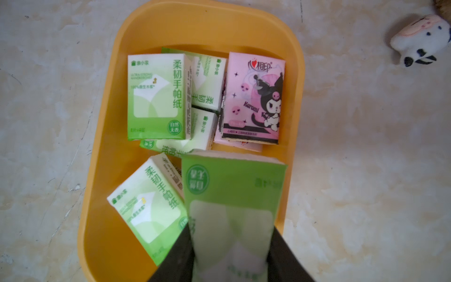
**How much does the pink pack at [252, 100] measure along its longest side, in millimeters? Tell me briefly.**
75 millimeters.

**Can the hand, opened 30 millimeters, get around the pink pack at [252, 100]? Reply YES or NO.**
NO.

